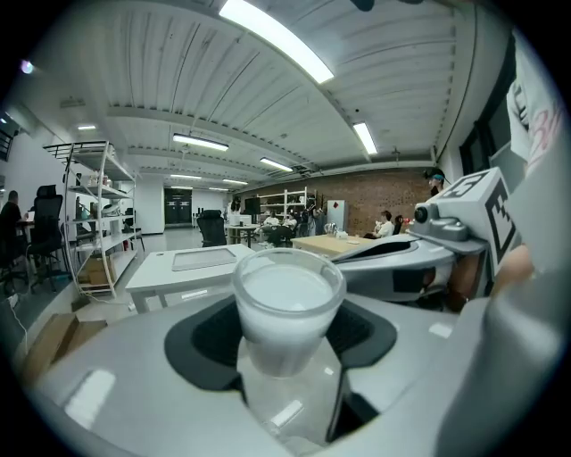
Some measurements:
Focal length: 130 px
Find the depth of the surface at 340,162. I need it in m. Somewhere near 3.59 metres.
What's the camera's distance to the surface at 379,148, in m? I'd say 2.40 metres.
What is the direct line distance between the surface at 333,120 and the surface at 252,131, in m? 1.52 metres
What's the range from the camera to the surface at 388,173, in m? That's 2.83 metres.
